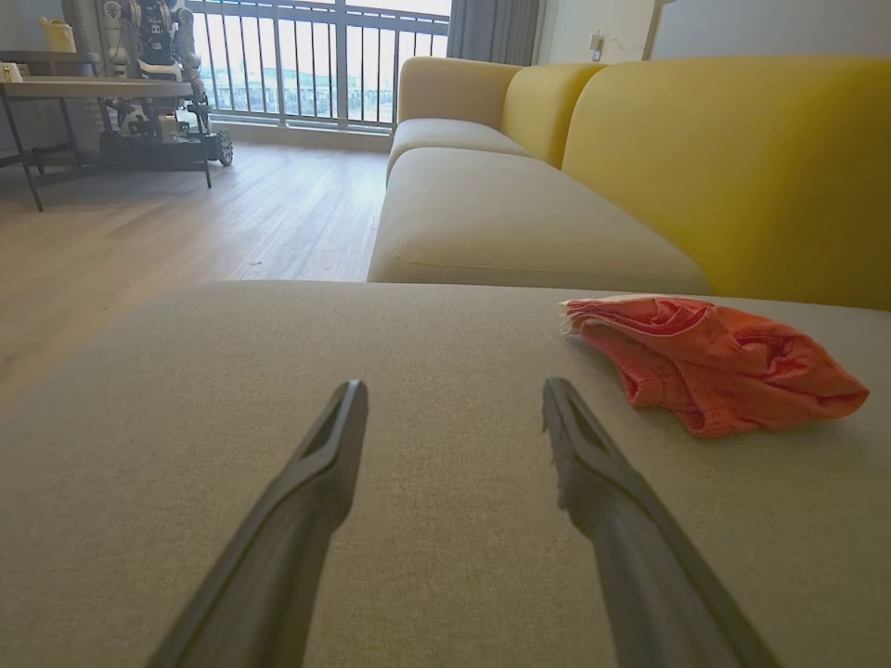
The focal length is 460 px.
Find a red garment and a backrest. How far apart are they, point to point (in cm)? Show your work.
Red garment: pixel (714, 363), depth: about 29.3 cm
Backrest: pixel (796, 160), depth: about 64.2 cm
Difference in the image plane: about 41.9 cm
Depth difference = 64.2 - 29.3 = 34.9 cm
Distance = sqrt(difference in the image plane^2 + depth difference^2) = sqrt(41.9^2 + 34.9^2) = 54.5 cm
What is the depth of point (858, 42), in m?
0.823
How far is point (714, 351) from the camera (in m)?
0.290
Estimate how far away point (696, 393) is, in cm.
30.1
